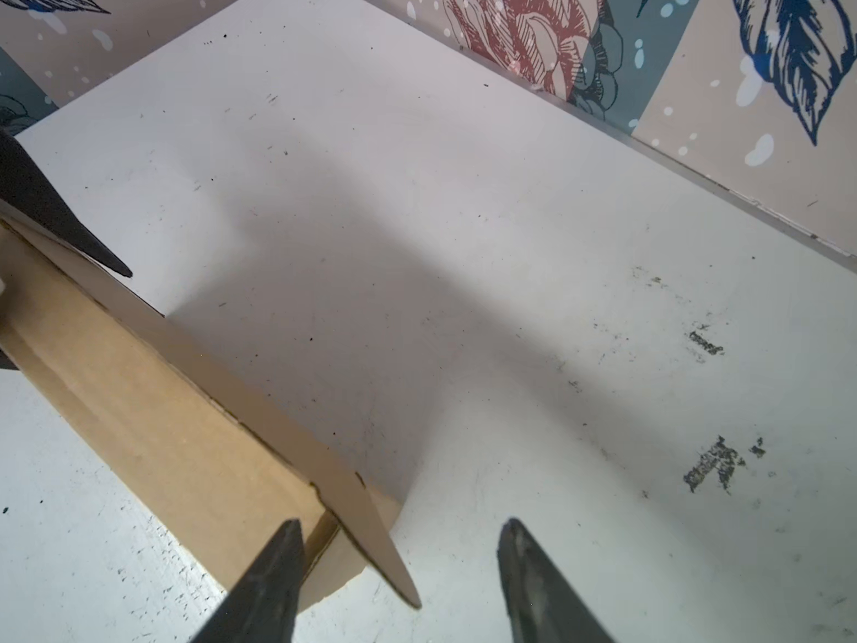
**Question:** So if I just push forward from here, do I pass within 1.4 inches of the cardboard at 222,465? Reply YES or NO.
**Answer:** NO

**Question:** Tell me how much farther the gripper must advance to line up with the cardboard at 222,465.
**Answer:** 1.5 inches

